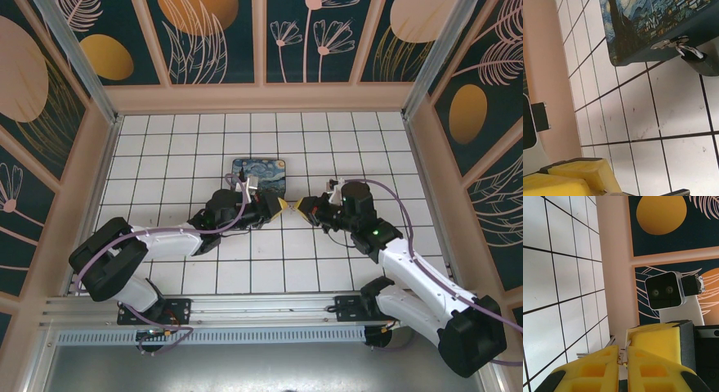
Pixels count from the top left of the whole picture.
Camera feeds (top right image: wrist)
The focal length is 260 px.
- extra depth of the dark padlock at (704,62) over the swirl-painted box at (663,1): 3 centimetres.
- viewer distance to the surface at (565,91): 80 centimetres.
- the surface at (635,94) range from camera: 42 centimetres.
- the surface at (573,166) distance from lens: 15 centimetres.
